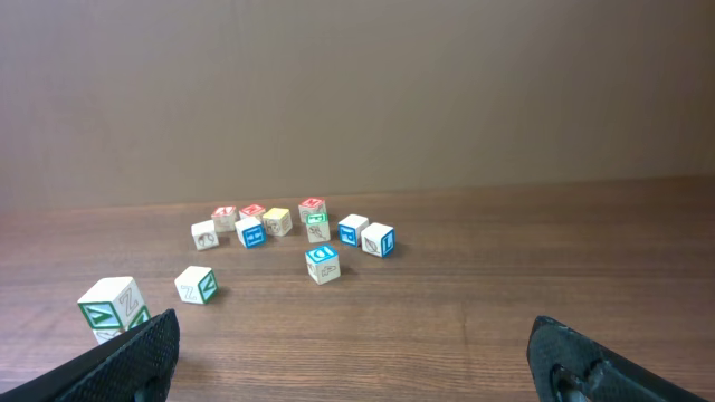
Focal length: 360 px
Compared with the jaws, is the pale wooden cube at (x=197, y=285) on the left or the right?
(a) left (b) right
(a)
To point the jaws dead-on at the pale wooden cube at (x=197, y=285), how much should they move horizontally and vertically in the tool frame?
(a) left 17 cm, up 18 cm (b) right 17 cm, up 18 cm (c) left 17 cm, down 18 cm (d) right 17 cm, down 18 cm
(c)
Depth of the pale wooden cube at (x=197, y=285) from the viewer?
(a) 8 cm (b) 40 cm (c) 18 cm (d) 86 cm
(b)
